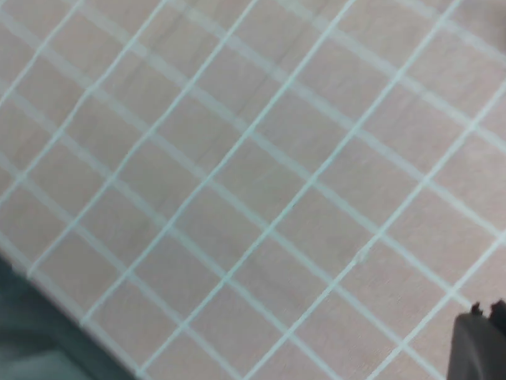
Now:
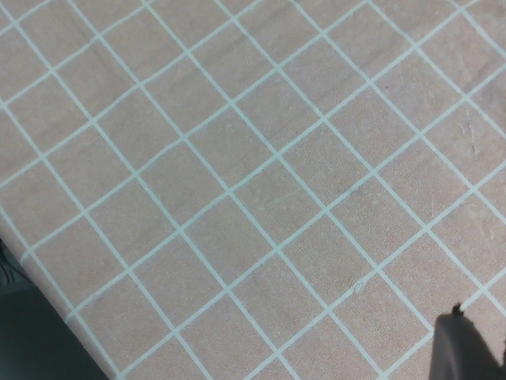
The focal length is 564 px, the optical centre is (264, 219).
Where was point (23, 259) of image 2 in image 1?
[28, 276]
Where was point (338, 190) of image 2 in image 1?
[324, 152]
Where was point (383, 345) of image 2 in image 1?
[398, 313]
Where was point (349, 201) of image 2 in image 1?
[337, 163]
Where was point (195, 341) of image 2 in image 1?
[205, 331]
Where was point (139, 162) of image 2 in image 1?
[112, 165]
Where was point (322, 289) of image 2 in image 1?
[323, 263]
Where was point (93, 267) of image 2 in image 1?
[92, 277]
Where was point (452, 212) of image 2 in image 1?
[455, 154]
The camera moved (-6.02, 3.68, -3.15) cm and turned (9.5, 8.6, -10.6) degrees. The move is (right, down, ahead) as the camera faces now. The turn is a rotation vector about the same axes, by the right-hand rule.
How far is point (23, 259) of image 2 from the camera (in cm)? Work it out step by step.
Same point in image 1: (28, 276)
Lens distortion: small
Corrected for the turn = (28, 276) rotated by (-9.5, -8.6, 10.6) degrees = (-103, 323)
Parallax in x = -103 - 23 = -126 px
Pixels from centre = -103 - 264 = -367 px
Depth = (focal length · move right - pixels from centre · move ahead) / parallax = (564 · (-6.02) - (-367) · (-3.15)) / (-126) = (-3395.28 - 1156.05) / (-126) = -4551.33 / (-126) = 36.1 cm
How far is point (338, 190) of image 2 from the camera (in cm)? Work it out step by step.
Same point in image 1: (324, 152)
Lens distortion: small
Corrected for the turn = (324, 152) rotated by (-9.5, -8.6, 10.6) degrees = (242, 250)
Parallax in x = 242 - 338 = -96 px
Pixels from centre = 242 - 264 = -22 px
Depth = (focal length · move right - pixels from centre · move ahead) / parallax = (564 · (-6.02) - (-22) · (-3.15)) / (-96) = (-3395.28 - 69.3) / (-96) = -3464.58 / (-96) = 36.1 cm
